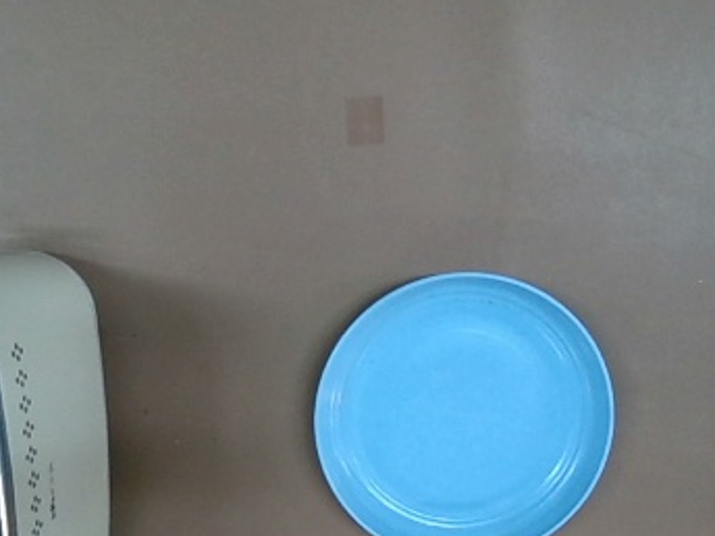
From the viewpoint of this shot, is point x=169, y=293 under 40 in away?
Yes
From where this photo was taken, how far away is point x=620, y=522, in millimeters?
556 mm
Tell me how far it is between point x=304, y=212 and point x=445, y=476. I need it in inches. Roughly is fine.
8 in
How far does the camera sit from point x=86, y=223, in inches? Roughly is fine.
21 in
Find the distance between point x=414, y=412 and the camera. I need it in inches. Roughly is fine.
21 in
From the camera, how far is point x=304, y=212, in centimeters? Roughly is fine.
54 cm
